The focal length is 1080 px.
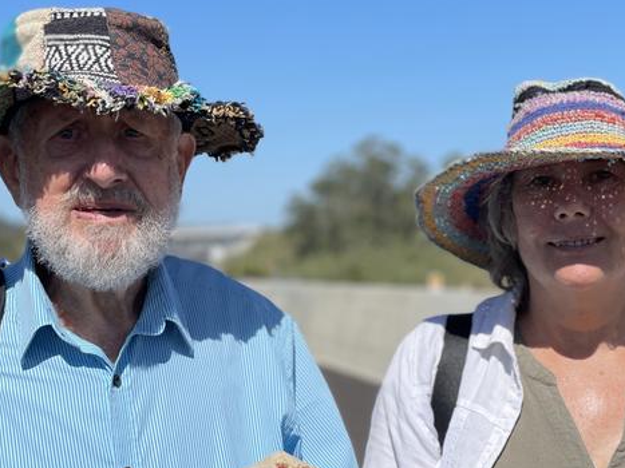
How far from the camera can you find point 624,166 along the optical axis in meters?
3.49

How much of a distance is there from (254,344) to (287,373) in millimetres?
137

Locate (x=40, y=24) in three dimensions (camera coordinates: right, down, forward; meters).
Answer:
(-0.74, -0.57, 2.98)

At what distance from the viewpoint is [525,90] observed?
3.71 meters

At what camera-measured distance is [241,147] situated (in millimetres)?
3557

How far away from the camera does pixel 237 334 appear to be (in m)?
3.34

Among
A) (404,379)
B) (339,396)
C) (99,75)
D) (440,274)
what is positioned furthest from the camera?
(440,274)

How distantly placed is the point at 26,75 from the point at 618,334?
207 cm

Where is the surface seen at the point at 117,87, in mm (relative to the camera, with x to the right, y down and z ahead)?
(-524, -393, 2913)

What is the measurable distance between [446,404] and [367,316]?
9886 mm

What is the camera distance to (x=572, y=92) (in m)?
3.56

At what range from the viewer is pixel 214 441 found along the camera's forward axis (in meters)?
3.07

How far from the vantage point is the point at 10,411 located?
2845 mm

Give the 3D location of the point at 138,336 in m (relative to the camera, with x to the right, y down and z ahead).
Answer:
(-0.50, 0.29, 3.12)

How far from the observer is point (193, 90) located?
3.07 m

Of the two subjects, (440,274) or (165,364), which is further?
(440,274)

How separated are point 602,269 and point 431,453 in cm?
80

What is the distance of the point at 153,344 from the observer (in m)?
3.16

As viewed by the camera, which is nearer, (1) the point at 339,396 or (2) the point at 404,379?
(2) the point at 404,379

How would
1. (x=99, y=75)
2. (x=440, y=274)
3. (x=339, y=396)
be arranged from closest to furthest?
(x=99, y=75), (x=339, y=396), (x=440, y=274)

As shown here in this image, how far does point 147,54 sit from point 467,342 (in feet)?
4.58

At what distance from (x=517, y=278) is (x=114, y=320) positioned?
146cm

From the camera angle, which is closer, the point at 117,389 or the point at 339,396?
the point at 117,389
